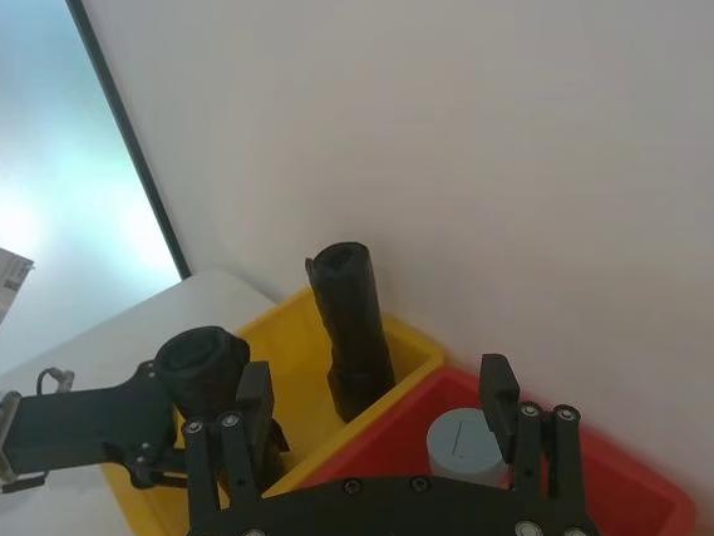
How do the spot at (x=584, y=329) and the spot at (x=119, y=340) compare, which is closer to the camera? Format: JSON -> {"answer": "spot at (x=584, y=329)"}
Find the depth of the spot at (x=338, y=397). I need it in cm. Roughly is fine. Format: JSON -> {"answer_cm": 41}
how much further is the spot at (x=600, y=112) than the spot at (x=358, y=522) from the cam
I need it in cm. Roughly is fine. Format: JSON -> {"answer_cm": 12}
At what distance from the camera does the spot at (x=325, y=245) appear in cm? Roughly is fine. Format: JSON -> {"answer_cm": 48}
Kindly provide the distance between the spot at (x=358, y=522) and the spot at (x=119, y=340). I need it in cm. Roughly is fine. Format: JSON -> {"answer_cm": 59}
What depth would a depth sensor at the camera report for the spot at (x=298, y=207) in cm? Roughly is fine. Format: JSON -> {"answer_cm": 49}
